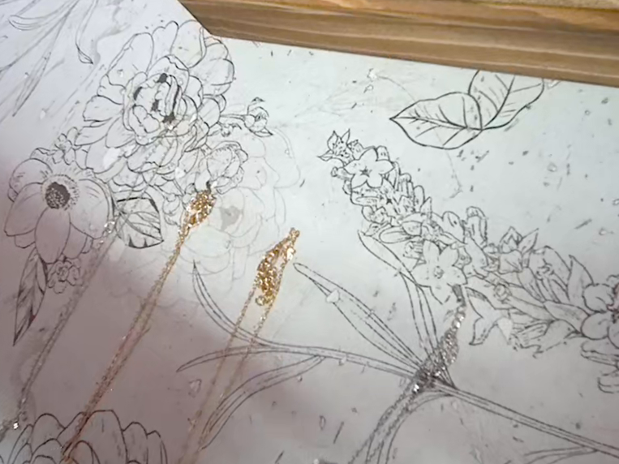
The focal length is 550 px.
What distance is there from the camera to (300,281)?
24.5 centimetres

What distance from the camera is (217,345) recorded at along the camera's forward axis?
0.25 metres

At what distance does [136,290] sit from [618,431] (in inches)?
8.51

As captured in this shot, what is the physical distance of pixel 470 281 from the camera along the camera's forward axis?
21.5 centimetres

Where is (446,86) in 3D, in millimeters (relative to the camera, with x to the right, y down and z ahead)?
(61, -62, 242)

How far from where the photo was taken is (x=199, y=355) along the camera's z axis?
25.6 centimetres

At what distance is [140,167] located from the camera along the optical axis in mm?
307

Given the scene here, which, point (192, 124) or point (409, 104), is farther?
point (192, 124)

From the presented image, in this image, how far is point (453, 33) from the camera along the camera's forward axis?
21.6 centimetres

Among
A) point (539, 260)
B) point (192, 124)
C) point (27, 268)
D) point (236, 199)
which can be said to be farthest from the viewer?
point (27, 268)

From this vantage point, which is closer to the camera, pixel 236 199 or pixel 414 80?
pixel 414 80

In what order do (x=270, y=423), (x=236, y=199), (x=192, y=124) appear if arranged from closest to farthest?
(x=270, y=423)
(x=236, y=199)
(x=192, y=124)

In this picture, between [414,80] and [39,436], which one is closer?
[414,80]

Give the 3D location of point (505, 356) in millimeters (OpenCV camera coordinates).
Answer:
(71, 41, 202)

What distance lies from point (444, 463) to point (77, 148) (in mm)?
266

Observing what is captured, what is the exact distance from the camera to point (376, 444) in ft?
0.70

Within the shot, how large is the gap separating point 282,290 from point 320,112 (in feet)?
0.27

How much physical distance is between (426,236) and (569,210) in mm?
54

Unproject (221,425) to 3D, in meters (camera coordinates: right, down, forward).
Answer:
(-0.038, 0.077, 0.242)

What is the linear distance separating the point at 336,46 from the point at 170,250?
0.417 feet

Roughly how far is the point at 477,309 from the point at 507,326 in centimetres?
1.2

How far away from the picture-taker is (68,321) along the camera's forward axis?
0.30m

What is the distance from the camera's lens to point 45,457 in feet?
0.91
